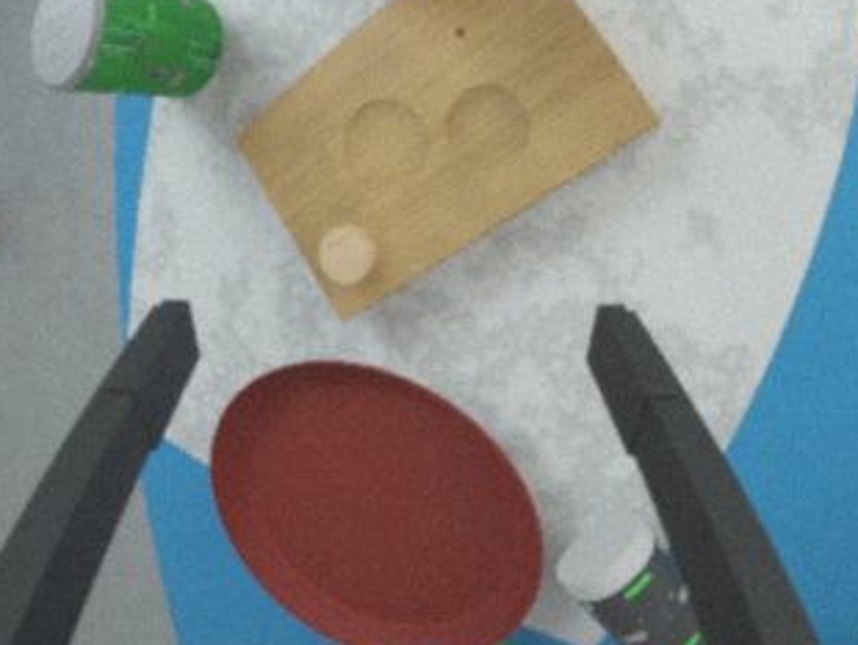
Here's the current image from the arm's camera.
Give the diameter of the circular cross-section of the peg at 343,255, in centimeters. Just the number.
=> 3
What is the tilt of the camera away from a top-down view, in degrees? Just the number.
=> 25
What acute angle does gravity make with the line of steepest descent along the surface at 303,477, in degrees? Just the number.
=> 90
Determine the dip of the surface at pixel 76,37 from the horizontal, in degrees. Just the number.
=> 2
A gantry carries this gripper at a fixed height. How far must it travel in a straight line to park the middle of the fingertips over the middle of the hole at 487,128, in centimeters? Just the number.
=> 6
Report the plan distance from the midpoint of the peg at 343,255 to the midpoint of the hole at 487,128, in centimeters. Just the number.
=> 10
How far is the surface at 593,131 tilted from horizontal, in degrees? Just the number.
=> 0
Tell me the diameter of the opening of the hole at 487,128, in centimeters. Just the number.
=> 4
